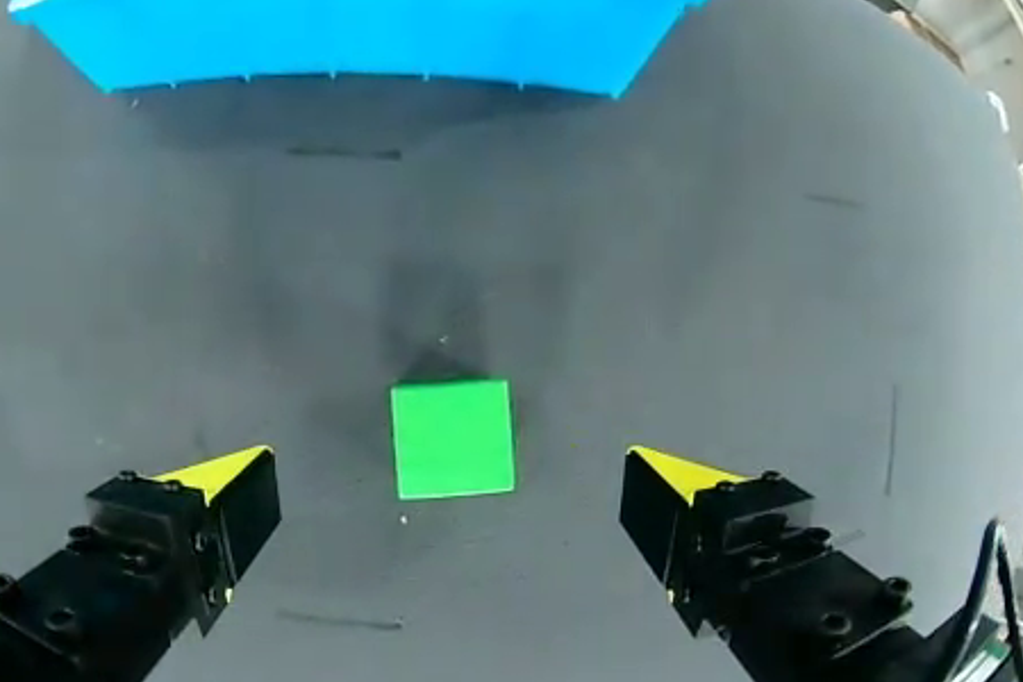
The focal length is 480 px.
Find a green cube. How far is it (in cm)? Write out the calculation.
Location: (448, 426)
Opposite edges: (394, 443), (512, 435)
Span in pixels = √((512 − 394)² + (443 − 435)²) = 118 px
Actual span ≈ 2.9 cm
Depth = focal length × actual span / span in pixels = 480 × 2.9 / 118 = 11.8 cm
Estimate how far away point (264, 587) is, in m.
0.127
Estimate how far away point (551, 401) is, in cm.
14.6
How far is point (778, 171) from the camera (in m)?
0.171
